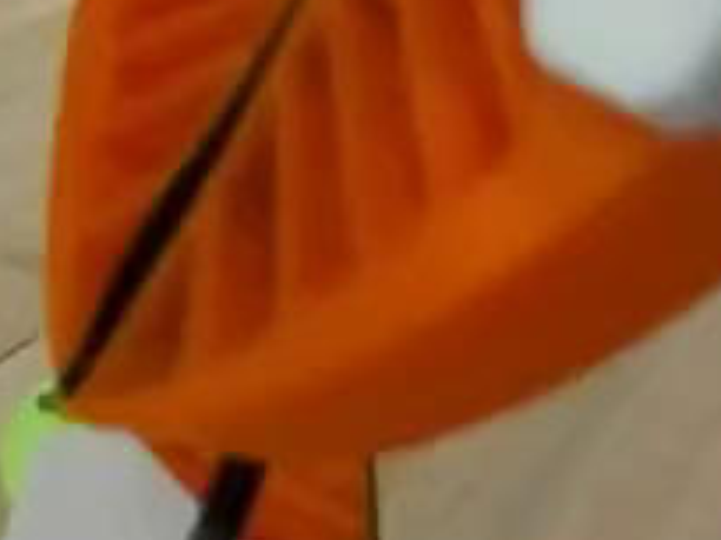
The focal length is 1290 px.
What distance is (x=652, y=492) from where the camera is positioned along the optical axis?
39.7cm

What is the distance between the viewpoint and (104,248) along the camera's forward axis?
97 millimetres

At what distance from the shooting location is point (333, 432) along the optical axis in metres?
0.082

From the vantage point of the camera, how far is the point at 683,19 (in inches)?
2.37

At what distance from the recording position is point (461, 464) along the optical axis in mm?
400

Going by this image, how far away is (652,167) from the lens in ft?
0.207

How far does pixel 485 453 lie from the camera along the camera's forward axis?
0.404 meters
